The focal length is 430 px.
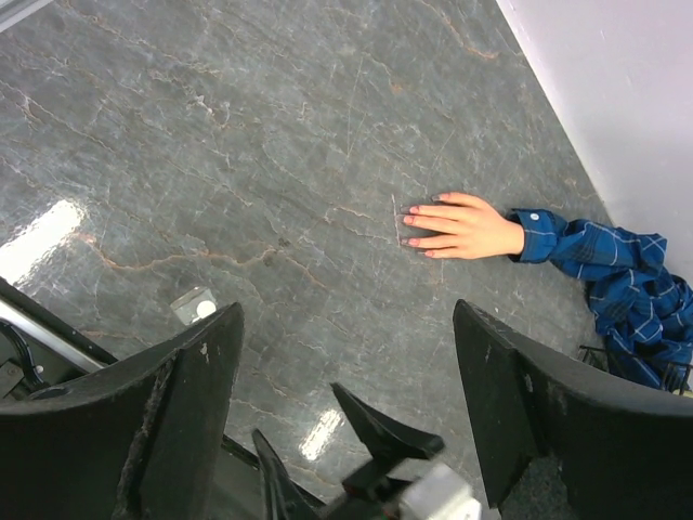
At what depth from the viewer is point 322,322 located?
47.8 centimetres

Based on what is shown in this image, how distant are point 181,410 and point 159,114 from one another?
36.3 centimetres

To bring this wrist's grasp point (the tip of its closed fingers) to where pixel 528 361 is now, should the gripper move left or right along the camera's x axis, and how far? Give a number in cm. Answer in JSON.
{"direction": "right", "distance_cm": 4.0}

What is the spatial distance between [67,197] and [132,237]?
0.191 feet

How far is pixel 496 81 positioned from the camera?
0.641 metres

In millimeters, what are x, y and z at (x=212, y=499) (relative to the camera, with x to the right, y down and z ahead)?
(-136, 232, 409)

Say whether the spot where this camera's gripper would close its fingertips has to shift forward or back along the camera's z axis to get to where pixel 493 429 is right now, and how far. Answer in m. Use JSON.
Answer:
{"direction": "back", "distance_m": 0.041}

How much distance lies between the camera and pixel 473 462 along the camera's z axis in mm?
612

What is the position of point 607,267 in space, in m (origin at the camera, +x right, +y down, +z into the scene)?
(0.427, 0.009, 0.704)

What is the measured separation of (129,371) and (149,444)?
1.6 centimetres

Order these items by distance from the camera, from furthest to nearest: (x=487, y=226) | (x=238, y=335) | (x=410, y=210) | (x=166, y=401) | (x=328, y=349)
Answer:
1. (x=487, y=226)
2. (x=410, y=210)
3. (x=328, y=349)
4. (x=238, y=335)
5. (x=166, y=401)

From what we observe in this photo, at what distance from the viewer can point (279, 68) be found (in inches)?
17.73

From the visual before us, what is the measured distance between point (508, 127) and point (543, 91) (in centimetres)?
11.8

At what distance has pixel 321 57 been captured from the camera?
0.478 metres

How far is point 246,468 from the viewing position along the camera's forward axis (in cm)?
42.9

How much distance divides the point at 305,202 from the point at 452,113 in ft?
0.875

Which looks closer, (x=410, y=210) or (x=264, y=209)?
(x=264, y=209)

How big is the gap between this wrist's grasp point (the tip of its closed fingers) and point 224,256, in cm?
29.8

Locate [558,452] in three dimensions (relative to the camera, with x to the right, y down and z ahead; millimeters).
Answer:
(36, 34, 74)

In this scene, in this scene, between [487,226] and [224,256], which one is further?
[487,226]

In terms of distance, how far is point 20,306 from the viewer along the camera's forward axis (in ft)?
1.088

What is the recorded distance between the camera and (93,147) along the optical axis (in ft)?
1.175

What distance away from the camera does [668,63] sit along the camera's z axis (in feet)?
1.975

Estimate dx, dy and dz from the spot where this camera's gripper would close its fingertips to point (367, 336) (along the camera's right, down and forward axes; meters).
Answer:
(0.020, 0.071, 0.362)

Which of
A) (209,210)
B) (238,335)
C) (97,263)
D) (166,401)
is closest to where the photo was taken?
(166,401)

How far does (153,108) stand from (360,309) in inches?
11.77

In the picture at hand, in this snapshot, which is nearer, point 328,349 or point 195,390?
point 195,390
